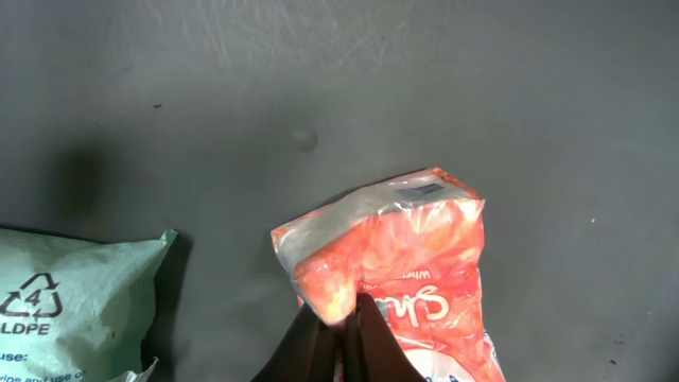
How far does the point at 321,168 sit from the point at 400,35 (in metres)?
0.041

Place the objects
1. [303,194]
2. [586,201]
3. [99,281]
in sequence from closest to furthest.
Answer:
1. [99,281]
2. [303,194]
3. [586,201]

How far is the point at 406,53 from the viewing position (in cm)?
9.4

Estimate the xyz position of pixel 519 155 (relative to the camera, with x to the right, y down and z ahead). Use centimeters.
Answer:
(5.9, -1.2, 11.2)

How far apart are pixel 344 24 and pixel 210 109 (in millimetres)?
40

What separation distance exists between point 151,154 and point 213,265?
0.034 meters

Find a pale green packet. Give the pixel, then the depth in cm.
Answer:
(73,302), 7.0 cm

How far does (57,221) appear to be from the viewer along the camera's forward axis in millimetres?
84

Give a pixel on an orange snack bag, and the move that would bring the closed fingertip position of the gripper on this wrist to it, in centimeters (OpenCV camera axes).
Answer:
(402, 264), offset (1.9, -1.3, 0.3)

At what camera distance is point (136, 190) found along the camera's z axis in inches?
3.39

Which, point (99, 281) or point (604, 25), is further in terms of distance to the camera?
point (604, 25)

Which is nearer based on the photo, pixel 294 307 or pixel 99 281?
pixel 99 281

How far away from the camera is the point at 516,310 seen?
0.432 feet

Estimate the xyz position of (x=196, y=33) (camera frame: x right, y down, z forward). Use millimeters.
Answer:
(-34, -37, 80)

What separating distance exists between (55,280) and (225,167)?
4.3 centimetres

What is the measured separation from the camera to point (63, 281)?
7.1cm

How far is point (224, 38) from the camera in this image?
8.2cm

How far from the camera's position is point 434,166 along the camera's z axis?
105 millimetres

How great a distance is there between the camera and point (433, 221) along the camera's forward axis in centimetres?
9.5
